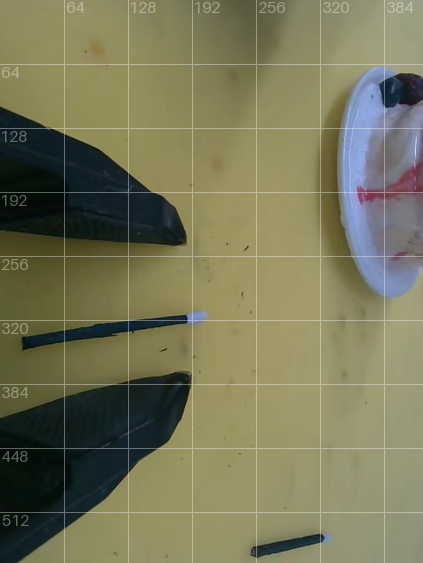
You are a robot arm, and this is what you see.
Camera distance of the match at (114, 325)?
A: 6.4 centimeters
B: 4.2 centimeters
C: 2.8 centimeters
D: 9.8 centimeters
D: 9.8 centimeters
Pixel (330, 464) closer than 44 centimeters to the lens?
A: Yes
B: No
A: Yes
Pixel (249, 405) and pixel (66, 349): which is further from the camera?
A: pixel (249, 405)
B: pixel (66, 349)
A: pixel (249, 405)
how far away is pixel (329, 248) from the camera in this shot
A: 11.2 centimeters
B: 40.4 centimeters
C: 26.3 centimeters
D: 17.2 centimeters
D: 17.2 centimeters
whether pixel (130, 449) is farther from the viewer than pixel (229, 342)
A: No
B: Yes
A: No
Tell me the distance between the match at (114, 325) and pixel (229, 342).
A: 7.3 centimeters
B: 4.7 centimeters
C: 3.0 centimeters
B: 4.7 centimeters
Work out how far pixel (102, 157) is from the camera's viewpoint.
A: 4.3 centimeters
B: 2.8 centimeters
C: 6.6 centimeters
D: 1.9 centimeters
C: 6.6 centimeters
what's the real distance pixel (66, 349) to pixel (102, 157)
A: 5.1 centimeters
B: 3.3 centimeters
A: 5.1 centimeters
